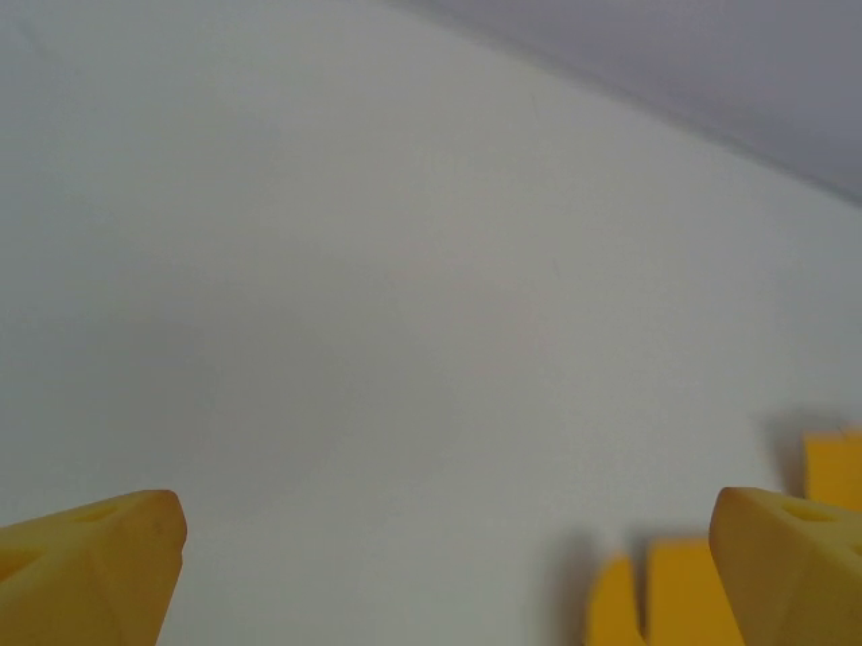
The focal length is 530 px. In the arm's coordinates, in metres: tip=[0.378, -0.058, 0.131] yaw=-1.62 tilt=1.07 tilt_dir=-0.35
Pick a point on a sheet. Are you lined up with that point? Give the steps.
Sheet: pixel (680, 592)
Going straight down, the gripper lands at: (280, 575)
Gap right in the picture: about 0.181 m
Gap up in the picture: about -0.001 m
Picture right, in the arm's axes = (cos(yaw), sin(yaw)) = (cos(-1.62), sin(-1.62)) = (-0.049, -0.999)
Picture up, in the arm's axes = (-sin(yaw), cos(yaw)) = (0.999, -0.049)
Move = gap right * picture right + gap up * picture up = 0.181 * (-0.049, -0.999) + (-0.001) * (0.999, -0.049) = (-0.010, -0.181) m
New position = tip + move = (0.378, -0.058) + (-0.010, -0.181) = (0.368, -0.239) m
Length of the move = sqrt((-0.010)^2 + (-0.181)^2) = 0.181 m
Lined up (within 0.02 m)? 0.181 >= 0.02, so no
